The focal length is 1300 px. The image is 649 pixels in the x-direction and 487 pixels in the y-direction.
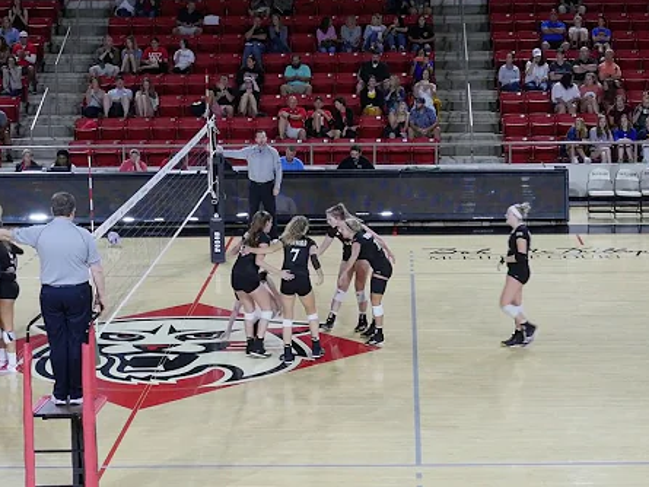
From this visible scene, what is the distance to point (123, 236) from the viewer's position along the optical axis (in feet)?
78.3

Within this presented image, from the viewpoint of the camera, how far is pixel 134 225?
79.4 ft

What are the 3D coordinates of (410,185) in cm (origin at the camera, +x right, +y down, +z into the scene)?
(163, -109, 2456)

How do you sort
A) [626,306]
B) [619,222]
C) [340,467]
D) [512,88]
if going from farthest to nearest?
[512,88] → [619,222] → [626,306] → [340,467]

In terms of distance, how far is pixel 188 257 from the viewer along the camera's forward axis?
72.1ft

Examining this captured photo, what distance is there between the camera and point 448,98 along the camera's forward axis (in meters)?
30.7

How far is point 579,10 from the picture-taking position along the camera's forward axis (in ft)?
104

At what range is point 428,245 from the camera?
74.9 ft

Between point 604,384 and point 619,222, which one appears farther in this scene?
point 619,222

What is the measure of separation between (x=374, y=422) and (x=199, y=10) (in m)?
21.8

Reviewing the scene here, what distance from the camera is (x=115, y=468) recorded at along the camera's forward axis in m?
11.7

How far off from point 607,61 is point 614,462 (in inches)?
766

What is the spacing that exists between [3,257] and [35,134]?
16.3m

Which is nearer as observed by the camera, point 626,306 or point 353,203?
point 626,306

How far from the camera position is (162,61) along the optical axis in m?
31.0

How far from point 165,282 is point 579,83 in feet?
45.1

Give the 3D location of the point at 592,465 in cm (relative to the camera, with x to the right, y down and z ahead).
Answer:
(240, 199, 1153)

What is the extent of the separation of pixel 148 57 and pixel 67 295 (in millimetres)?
21035

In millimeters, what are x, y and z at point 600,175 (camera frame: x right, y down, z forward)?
(5568, -1371, 26051)

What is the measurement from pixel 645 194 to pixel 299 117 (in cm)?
762

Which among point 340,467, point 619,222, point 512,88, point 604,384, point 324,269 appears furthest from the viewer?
point 512,88

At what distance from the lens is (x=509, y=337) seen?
638 inches

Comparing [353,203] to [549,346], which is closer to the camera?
[549,346]
